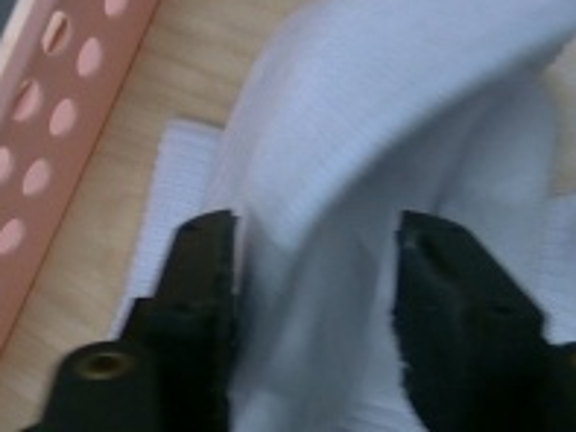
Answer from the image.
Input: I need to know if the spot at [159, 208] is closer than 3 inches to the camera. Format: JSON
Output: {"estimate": false}
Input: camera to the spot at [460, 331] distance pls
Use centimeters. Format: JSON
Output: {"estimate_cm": 7.3}
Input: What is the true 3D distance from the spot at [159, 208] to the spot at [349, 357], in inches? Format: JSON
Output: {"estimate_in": 2.4}
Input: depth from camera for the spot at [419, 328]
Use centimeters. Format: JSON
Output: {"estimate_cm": 8.8}
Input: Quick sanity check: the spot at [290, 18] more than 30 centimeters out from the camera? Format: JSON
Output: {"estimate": false}
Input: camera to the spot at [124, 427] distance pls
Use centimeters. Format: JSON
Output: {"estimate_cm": 6.0}
